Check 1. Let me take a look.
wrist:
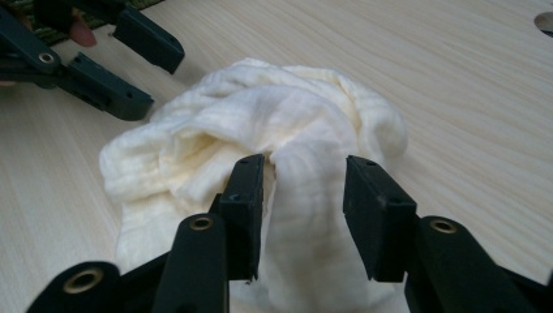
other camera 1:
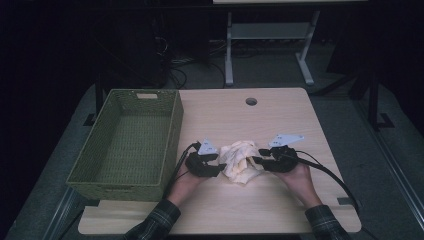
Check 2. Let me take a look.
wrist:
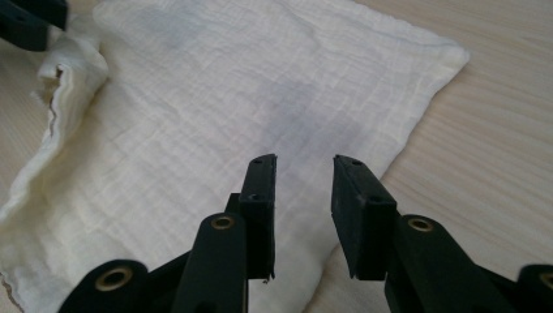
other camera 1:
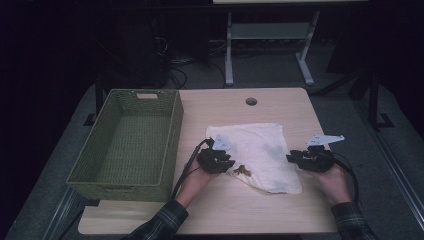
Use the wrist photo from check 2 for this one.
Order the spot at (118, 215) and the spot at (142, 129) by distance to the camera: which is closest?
the spot at (118, 215)
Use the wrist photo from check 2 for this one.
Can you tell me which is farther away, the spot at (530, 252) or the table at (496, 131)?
the table at (496, 131)
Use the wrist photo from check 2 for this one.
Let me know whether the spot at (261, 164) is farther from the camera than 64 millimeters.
yes
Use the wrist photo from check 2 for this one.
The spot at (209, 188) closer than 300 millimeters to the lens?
yes
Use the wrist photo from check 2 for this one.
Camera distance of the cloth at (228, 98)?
190 millimeters
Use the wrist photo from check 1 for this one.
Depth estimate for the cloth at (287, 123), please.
126 millimeters
